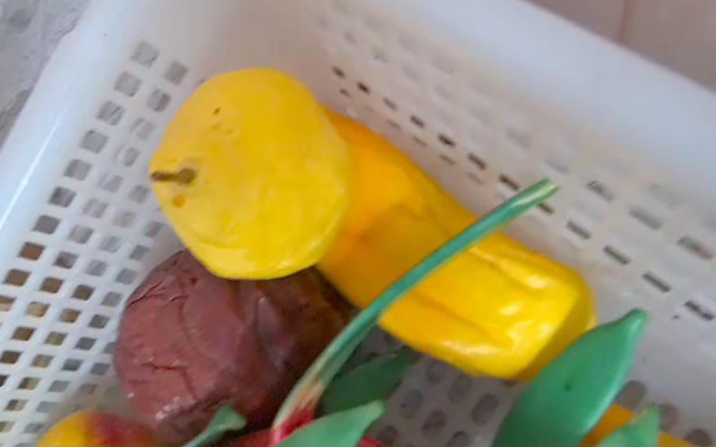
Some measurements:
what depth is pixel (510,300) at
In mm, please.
185
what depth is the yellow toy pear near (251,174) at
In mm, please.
153
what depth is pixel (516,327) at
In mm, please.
184
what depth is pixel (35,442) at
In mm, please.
232
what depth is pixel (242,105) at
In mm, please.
156
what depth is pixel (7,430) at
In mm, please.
222
